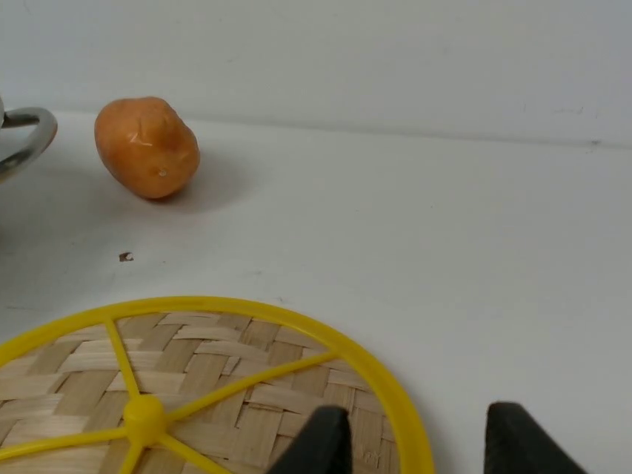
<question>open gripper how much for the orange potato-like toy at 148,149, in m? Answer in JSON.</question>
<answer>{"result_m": 0.068}</answer>
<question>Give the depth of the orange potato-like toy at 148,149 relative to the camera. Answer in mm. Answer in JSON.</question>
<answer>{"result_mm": 418}</answer>
